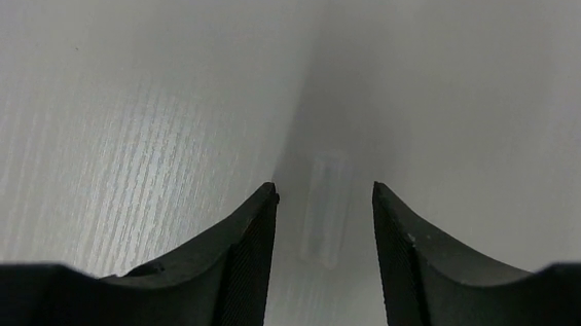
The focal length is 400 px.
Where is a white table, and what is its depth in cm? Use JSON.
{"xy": [155, 44], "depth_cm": 14.6}
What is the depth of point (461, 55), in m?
0.16
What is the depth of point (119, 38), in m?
0.14
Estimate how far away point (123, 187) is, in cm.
14.8
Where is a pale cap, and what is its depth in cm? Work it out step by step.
Location: (324, 219)
Edge pixels: (318, 261), (335, 153)
Span in the image = √((335 - 318)² + (261 - 153)²) = 109 px
Physical span ≈ 4.4 cm
Depth = focal length · physical span / span in the image = 400 · 4.4 / 109 = 16.1 cm
